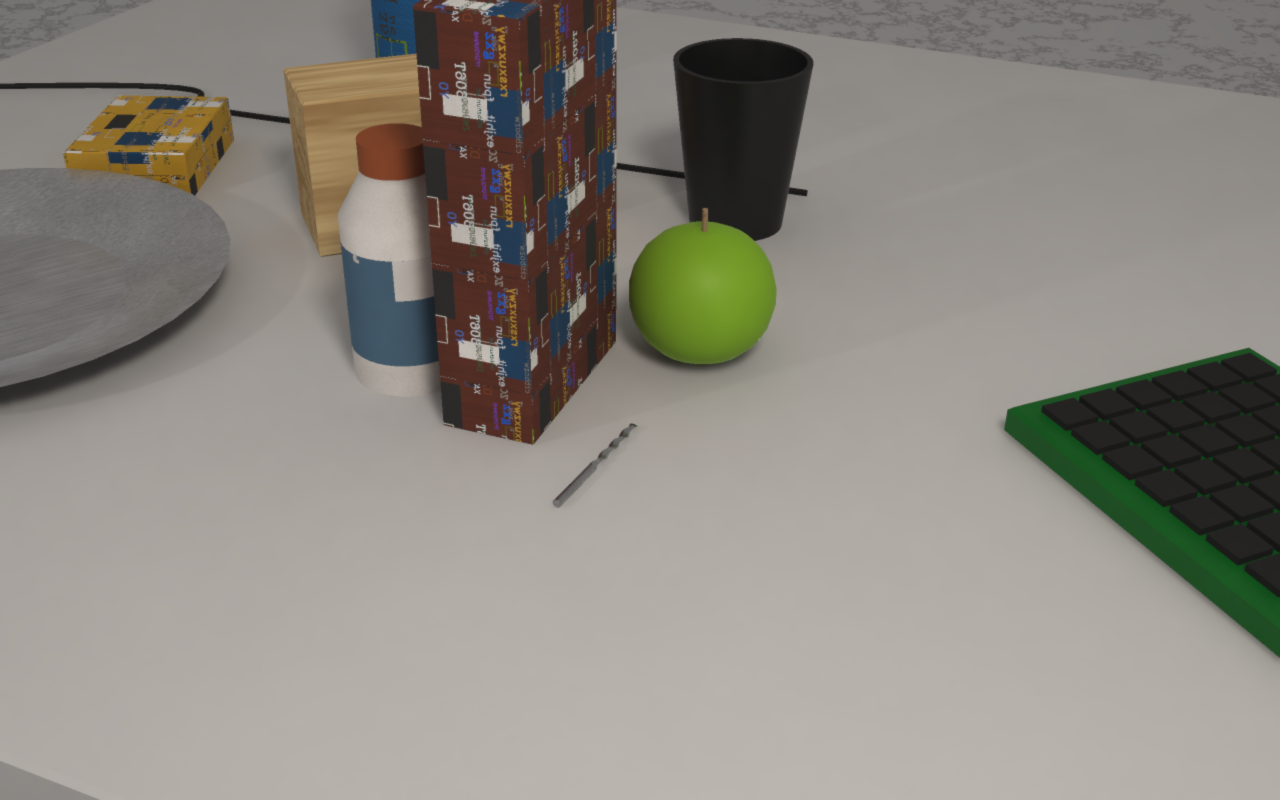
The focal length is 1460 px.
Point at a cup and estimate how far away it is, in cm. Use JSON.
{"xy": [740, 128], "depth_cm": 72.4}
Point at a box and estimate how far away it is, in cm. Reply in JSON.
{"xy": [156, 139], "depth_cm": 80.6}
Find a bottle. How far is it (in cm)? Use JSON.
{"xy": [390, 264], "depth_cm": 59.7}
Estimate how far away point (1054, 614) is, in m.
0.509
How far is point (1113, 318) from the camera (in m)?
0.697
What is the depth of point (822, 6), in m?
3.564
